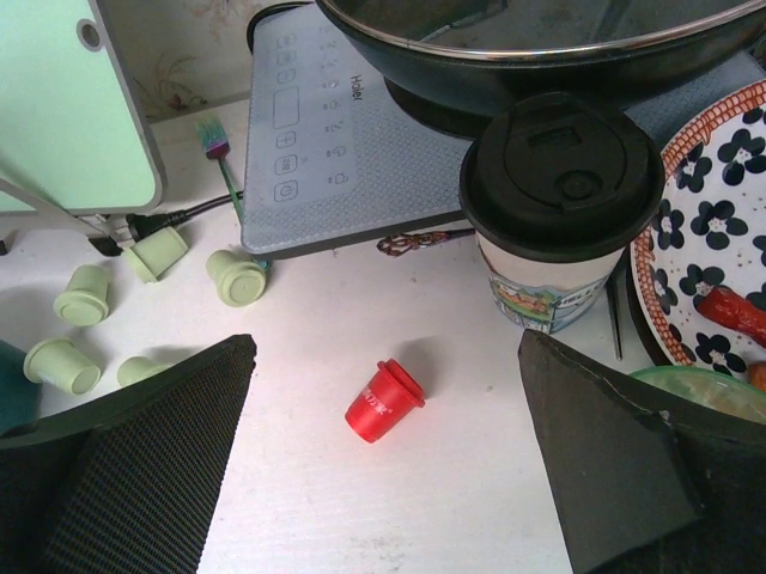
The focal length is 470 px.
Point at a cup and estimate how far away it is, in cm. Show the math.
Position in the image: (391, 394)
Edge pixels: (354, 430), (409, 375)
Apparent size = sqrt((409 - 354)^2 + (430 - 375)^2) = 78 px
Physical size: about 4.5 cm
Depth = focal length * physical size / apparent size = 470 * 4.5 / 78 = 27.1 cm
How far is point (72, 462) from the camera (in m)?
0.067
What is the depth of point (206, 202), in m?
0.403
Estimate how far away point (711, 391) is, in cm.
17.9
